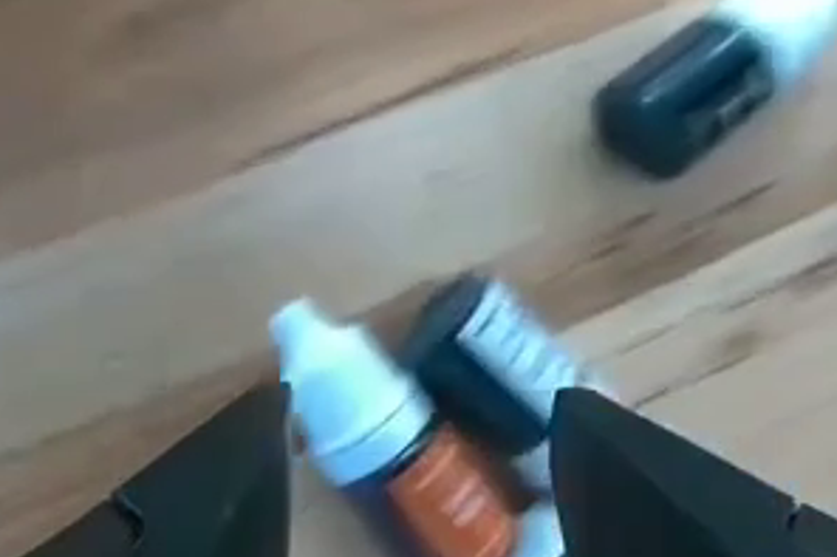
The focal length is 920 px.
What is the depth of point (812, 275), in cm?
16.9
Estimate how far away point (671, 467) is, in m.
0.083
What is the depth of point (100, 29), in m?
0.139
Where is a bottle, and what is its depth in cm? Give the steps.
Pixel: (677, 100)
Edge pixels: (699, 21), (760, 102)
Size in pixels = √((760 - 699)² + (102 - 21)²) = 101 px
Real size ≈ 1.7 cm
Depth = focal length × real size / size in pixels = 920 × 1.7 / 101 = 15.5 cm
